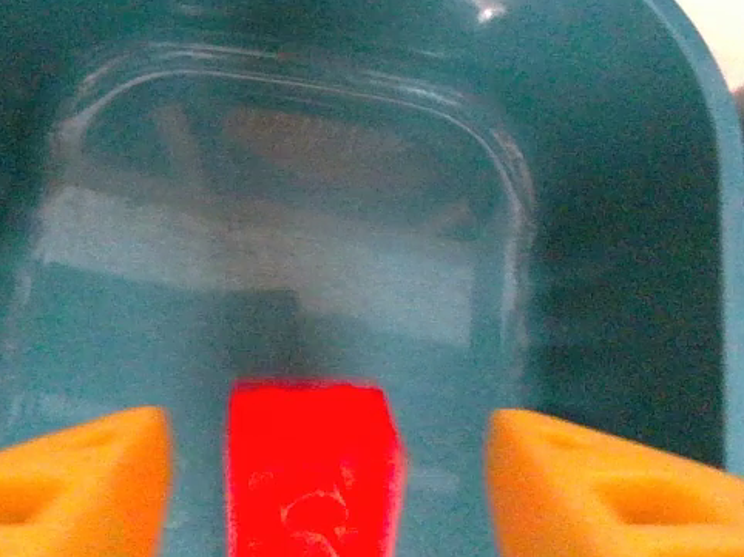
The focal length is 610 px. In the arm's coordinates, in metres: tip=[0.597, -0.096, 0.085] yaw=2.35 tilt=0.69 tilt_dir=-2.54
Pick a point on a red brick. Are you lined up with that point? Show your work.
Red brick: pixel (312, 474)
Going straight down, the gripper lands at: (286, 402)
Gap right in the image: about 0.001 m
Gap up in the image: about -0.009 m
Image right, in the arm's axes = (cos(yaw), sin(yaw)) = (cos(2.35), sin(2.35)) = (-0.703, 0.711)
Image up, in the arm's axes = (-sin(yaw), cos(yaw)) = (-0.711, -0.703)
Move = gap right * image right + gap up * image up = 0.001 * (-0.703, 0.711) + (-0.009) * (-0.711, -0.703) = (0.006, 0.007) m
Target = tip + move = (0.597, -0.096) + (0.006, 0.007) = (0.603, -0.089) m
Distance to move = sqrt(0.006^2 + 0.007^2) = 0.009 m
Lined up (within 0.02 m)? 0.009 < 0.02, so yes
